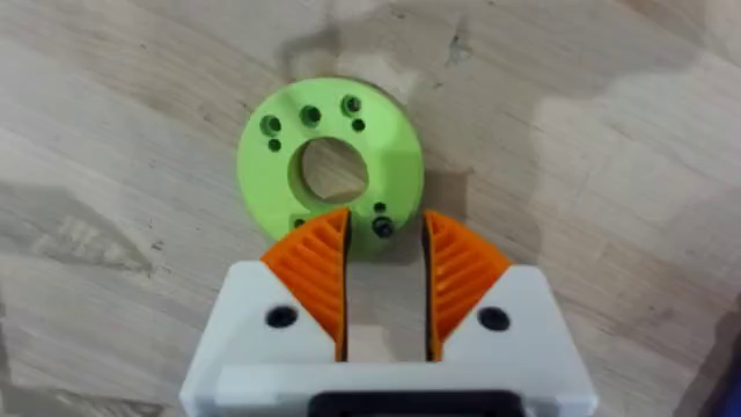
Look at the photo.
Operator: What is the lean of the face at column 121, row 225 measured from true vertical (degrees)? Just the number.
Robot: 90
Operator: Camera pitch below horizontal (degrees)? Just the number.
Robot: 71
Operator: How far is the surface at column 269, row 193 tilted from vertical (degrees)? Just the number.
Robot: 88
